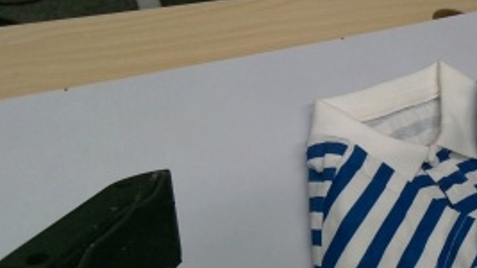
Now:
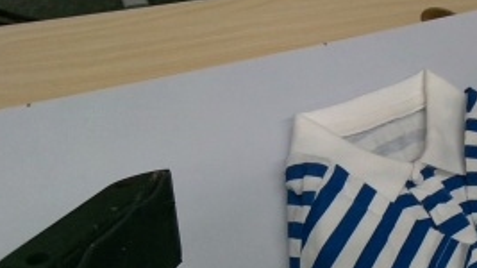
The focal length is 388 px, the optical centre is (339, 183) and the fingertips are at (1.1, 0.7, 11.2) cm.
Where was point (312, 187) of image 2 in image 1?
[333, 164]
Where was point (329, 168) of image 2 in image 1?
[349, 147]
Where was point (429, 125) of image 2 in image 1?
[444, 113]
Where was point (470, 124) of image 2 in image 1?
out of view
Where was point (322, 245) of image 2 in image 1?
[343, 217]
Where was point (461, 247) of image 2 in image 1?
out of view
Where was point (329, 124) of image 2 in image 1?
[348, 109]
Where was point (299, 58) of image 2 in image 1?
[317, 50]
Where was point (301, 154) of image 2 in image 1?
[321, 135]
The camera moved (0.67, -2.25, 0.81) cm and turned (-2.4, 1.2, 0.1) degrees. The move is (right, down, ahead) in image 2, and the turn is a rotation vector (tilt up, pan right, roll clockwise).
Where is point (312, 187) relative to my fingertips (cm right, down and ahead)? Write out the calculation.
In image 1: (333, 164)
Lens distortion: small
Corrected for the turn = (333, 164) rotated by (2.4, -1.2, -0.1) degrees = (325, 148)
Shift in y = 148 - 187 = -39 px
Pixels from centre = 148 - 183 = -35 px
Depth = (focal length * move down - pixels from centre * move ahead) / shift = (388 * (-2.25) - (-35) * 0.81) / (-39) = (-873 - (-28.35)) / (-39) = -844.65 / (-39) = 21.7 cm
Right of the camera = (x - centre x) * depth / focal length = (312 - 339) * 21.7 / 388 = -1.5 cm
Down from the camera = (y - centre y) * depth / focal length = (187 - 183) * 21.7 / 388 = 0.2 cm
From the fingertips = (right, down, depth) - fingertips = (-1.5, 0.2, 21.7) - (1.1, 0.7, 11.2) = (-2.6, -0.5, 10.5) cm
If I closed now, would that point be between the fingertips? no
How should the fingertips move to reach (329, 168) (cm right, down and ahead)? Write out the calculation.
In image 1: (349, 147)
Lens distortion: small
Corrected for the turn = (349, 147) rotated by (2.4, -1.2, -0.1) degrees = (341, 131)
Shift in y = 131 - 168 = -37 px
Pixels from centre = 131 - 183 = -52 px
Depth = (focal length * move down - pixels from centre * move ahead) / shift = (388 * (-2.25) - (-52) * 0.81) / (-37) = (-873 - (-42.12)) / (-37) = -830.88 / (-37) = 22.5 cm
Right of the camera = (x - centre x) * depth / focal length = (329 - 339) * 22.5 / 388 = -0.6 cm
Down from the camera = (y - centre y) * depth / focal length = (168 - 183) * 22.5 / 388 = -0.9 cm
From the fingertips = (right, down, depth) - fingertips = (-0.6, -0.9, 22.5) - (1.1, 0.7, 11.2) = (-1.7, -1.6, 11.3) cm
If I closed now, would that point be between the fingertips? no
